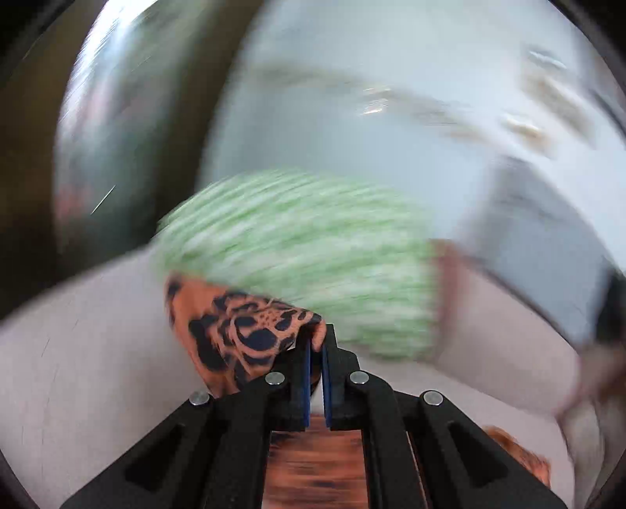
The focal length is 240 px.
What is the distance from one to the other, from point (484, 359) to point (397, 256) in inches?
15.38

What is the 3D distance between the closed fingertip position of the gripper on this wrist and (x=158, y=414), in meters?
0.220

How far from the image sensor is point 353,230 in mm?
408

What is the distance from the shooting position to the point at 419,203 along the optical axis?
705 mm

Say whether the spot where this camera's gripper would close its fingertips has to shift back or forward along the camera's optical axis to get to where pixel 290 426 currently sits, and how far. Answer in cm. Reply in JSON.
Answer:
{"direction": "back", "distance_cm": 6.4}

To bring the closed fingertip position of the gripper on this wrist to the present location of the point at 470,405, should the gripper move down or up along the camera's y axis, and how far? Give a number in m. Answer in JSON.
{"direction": "down", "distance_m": 0.258}

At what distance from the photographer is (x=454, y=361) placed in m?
0.487

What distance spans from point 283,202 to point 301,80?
0.632m

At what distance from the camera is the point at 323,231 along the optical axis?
0.394m

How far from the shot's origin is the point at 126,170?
0.543 metres

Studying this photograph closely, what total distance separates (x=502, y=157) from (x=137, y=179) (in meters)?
1.183

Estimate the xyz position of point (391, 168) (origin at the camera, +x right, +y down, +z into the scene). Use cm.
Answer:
(26.6, -32.1, 70.7)

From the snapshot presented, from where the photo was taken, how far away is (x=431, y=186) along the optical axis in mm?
671

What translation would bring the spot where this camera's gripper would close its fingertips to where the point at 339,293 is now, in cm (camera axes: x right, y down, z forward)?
(4.7, 0.7, 24.4)

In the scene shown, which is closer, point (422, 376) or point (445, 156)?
point (422, 376)

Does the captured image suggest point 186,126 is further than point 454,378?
Yes

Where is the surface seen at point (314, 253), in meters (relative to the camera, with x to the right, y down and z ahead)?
(0.008, -0.021, 0.374)

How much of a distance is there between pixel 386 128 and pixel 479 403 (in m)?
0.822

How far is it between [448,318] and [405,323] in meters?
0.192

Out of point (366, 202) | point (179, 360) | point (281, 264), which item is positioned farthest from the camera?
point (366, 202)

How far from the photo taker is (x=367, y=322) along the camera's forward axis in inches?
15.27

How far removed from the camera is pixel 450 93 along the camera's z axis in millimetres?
528

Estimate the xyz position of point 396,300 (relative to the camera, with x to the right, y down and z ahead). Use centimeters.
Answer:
(14.8, 5.6, 38.6)

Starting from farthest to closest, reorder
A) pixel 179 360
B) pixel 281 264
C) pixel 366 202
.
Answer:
pixel 366 202, pixel 281 264, pixel 179 360

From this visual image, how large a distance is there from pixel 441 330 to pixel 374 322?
0.240 metres

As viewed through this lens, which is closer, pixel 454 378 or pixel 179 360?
pixel 179 360

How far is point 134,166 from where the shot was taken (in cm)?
55.8
